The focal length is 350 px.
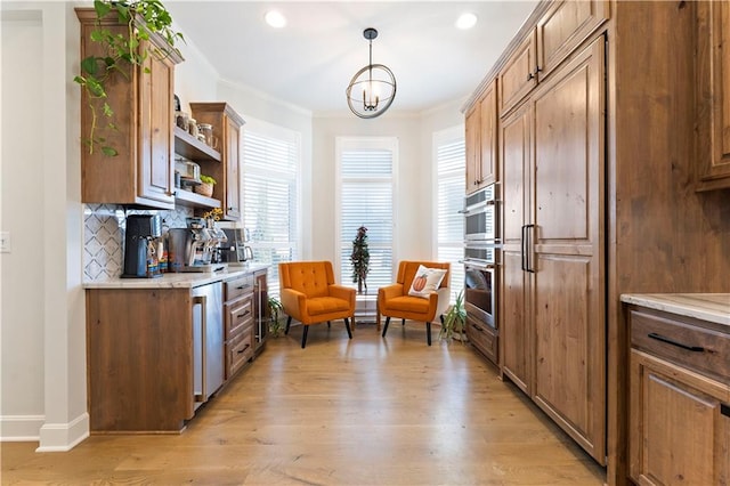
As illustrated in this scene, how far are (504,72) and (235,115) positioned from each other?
102 inches

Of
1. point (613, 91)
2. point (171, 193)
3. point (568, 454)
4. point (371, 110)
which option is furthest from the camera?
point (371, 110)

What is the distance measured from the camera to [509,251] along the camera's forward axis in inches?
103

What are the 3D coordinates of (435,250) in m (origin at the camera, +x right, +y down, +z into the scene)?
(0.97, 0.10, 4.84)

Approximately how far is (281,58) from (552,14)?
2520mm

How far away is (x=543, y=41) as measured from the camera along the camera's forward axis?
209 cm

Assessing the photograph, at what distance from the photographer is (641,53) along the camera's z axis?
1516 millimetres

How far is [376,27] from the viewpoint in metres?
3.02

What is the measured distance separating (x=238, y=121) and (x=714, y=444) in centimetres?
411

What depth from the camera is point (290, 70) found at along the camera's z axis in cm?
377

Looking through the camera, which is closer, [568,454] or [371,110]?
[568,454]

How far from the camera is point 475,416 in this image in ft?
7.50

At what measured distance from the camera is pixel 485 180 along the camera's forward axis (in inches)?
124

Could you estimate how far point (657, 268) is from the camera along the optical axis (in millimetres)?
1522

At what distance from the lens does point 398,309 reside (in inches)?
158

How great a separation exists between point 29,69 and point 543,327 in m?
3.40

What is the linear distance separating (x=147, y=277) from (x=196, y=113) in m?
1.86

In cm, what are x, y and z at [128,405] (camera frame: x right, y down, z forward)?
(-140, 96, 207)

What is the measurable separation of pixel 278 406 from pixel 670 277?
7.73 ft

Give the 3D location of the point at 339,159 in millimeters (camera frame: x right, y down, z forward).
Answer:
(-364, -1190, 4961)

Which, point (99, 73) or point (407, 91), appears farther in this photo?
point (407, 91)

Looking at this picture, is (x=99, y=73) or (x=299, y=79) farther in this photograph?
(x=299, y=79)

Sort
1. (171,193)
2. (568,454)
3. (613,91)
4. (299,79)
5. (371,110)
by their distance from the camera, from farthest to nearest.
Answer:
1. (299,79)
2. (371,110)
3. (171,193)
4. (568,454)
5. (613,91)
